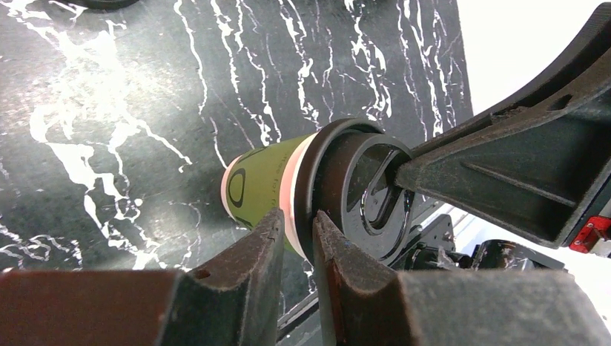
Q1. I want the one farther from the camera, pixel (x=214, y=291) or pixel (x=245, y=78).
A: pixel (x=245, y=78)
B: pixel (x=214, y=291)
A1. A

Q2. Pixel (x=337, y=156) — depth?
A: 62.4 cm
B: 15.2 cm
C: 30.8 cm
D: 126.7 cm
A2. B

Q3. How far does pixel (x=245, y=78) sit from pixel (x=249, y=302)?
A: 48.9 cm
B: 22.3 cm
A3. B

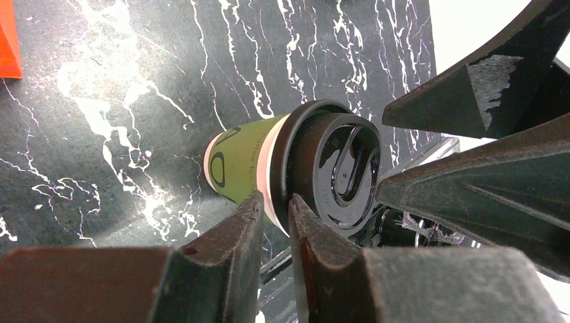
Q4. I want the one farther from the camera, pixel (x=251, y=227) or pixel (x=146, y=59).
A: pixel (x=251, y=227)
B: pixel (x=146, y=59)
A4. B

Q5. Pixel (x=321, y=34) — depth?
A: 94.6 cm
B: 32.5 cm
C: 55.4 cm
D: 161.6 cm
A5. B

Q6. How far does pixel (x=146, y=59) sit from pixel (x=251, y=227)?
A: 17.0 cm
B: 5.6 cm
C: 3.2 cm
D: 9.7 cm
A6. A

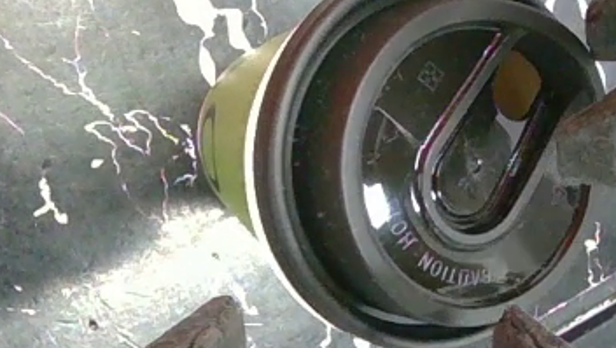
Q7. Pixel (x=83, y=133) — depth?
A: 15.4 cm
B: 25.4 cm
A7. B

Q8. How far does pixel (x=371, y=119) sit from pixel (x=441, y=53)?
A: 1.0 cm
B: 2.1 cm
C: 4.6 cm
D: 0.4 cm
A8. B

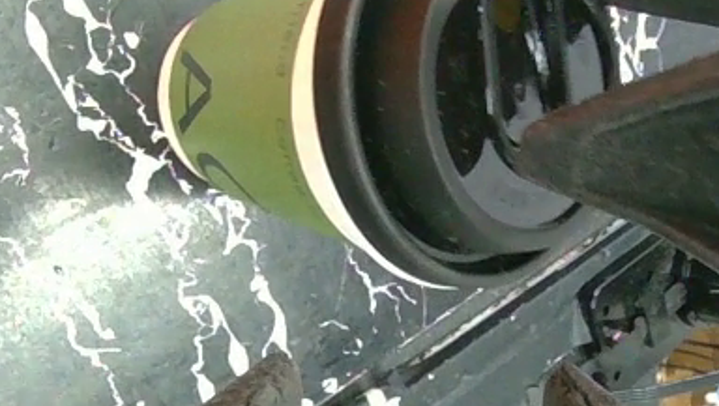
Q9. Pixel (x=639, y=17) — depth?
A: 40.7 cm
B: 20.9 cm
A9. A

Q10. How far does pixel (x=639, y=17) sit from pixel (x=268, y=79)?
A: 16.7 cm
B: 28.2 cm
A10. B

